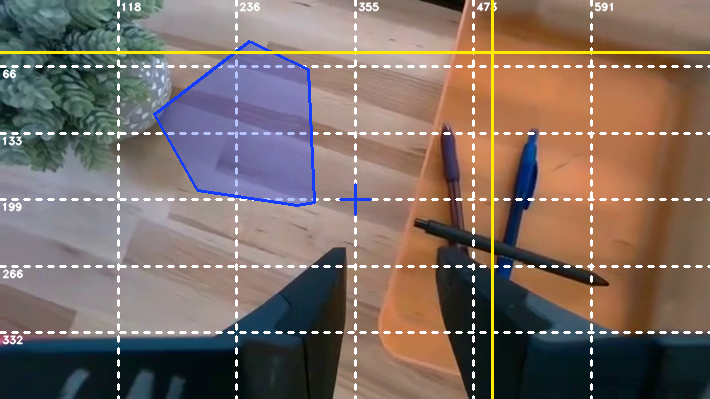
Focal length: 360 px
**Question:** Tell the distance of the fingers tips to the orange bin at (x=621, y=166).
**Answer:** 25.4 centimeters

